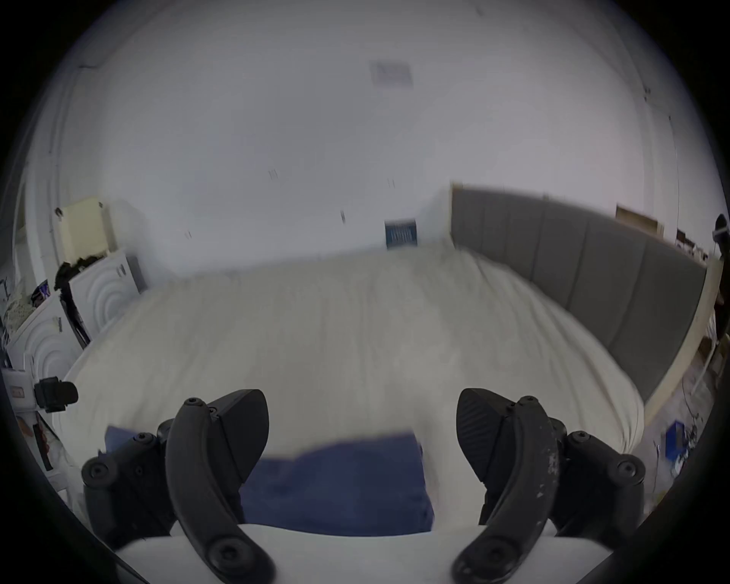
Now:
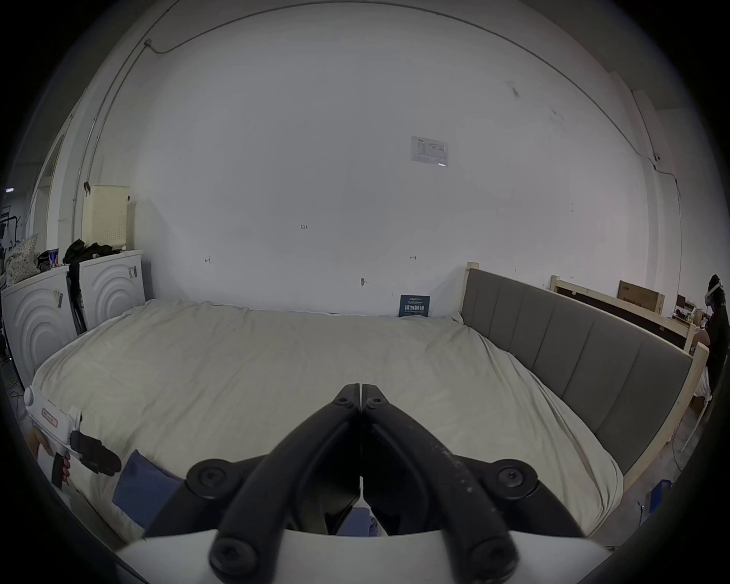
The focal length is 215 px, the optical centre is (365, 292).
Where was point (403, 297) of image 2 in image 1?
[387, 224]
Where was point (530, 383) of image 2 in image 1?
[530, 297]
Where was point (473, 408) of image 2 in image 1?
[469, 326]
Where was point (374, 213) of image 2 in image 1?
[342, 146]
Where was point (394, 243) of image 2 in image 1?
[369, 172]
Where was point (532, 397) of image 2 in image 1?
[534, 312]
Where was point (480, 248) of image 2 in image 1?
[462, 166]
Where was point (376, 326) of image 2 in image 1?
[362, 258]
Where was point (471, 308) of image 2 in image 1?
[459, 227]
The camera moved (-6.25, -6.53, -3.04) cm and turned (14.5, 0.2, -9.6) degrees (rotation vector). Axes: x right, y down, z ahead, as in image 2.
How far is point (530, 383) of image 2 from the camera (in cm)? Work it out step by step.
Match in image 1: (530, 297)
Lens distortion: too large to triangulate
Depth by eye ≈ 48.2 cm
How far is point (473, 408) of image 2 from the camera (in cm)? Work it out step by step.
Match in image 1: (469, 326)
Lens distortion: too large to triangulate
Depth by eye ≈ 45.9 cm
